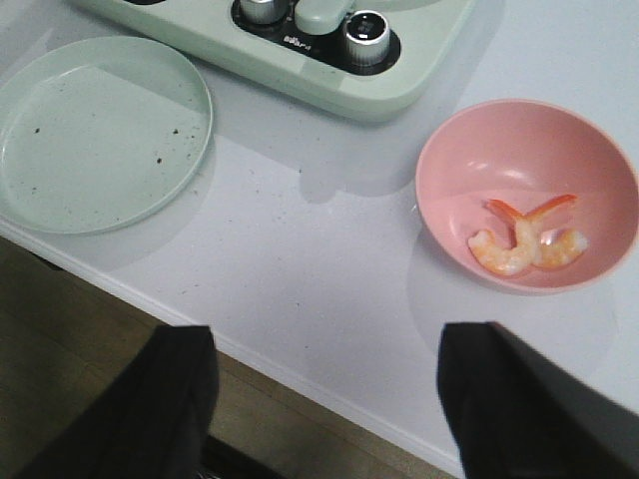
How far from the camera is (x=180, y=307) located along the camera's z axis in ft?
1.120

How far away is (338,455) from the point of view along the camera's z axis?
1.001 metres

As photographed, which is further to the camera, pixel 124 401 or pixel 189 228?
pixel 189 228

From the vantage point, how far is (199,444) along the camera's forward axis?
95mm

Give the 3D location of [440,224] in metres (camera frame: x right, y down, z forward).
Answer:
(0.086, -0.003, 0.342)

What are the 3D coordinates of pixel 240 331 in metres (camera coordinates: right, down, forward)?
(-0.052, 0.070, 0.333)

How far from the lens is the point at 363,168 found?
0.383 m

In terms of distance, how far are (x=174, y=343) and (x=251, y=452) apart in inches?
40.13

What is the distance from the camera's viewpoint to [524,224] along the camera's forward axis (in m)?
0.337

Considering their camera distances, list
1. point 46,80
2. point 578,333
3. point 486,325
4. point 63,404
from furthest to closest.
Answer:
1. point 63,404
2. point 46,80
3. point 578,333
4. point 486,325

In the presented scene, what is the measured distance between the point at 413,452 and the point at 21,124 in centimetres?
38.9

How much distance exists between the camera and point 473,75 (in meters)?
0.416

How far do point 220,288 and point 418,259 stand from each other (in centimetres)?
14.2

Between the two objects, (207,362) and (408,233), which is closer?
(207,362)

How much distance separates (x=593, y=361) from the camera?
31.7 cm

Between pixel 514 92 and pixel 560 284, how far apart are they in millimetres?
188

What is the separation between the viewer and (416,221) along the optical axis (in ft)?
1.195

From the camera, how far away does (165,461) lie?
0.072m

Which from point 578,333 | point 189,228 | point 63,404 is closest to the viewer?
point 578,333

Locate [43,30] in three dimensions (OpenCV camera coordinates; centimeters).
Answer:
(-25.3, -18.3, 46.0)

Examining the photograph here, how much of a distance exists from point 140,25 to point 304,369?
0.988 feet

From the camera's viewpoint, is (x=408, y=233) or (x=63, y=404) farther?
(x=63, y=404)

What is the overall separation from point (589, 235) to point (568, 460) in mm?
290
